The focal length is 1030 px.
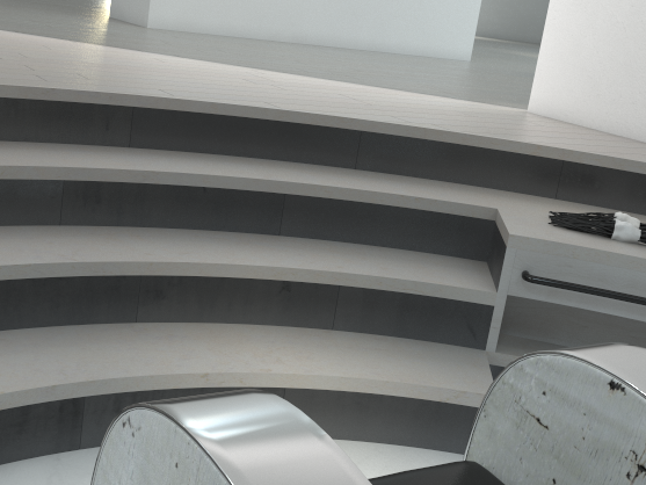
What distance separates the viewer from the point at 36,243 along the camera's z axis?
8.90 feet

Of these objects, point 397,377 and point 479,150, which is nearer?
point 397,377

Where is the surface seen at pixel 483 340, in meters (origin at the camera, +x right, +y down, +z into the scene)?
(0.45, 0.28, 2.97)

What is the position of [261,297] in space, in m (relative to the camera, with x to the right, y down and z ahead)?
(-0.17, 0.15, 2.86)

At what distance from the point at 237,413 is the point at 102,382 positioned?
51.5 inches

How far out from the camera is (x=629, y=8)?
13.5ft

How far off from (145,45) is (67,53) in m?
0.97

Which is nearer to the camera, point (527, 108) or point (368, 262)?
point (368, 262)

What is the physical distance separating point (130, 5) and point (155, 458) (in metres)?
6.02

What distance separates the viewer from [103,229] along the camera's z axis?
2.95 metres

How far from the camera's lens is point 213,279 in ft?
9.18

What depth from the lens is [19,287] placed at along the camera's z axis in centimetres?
253

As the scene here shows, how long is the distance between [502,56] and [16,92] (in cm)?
701

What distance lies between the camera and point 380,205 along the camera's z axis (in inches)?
127

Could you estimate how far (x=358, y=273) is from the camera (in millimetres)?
2915

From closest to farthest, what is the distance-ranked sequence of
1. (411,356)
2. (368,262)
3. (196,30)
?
(411,356)
(368,262)
(196,30)

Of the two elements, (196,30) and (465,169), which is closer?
(465,169)

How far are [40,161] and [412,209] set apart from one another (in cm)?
114

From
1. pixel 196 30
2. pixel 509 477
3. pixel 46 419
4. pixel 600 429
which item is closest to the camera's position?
pixel 600 429

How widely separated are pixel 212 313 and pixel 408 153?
1053mm

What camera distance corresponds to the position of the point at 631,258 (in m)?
2.86

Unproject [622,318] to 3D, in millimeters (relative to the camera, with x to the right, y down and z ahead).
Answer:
(872, 222, 3080)

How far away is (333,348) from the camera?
110 inches
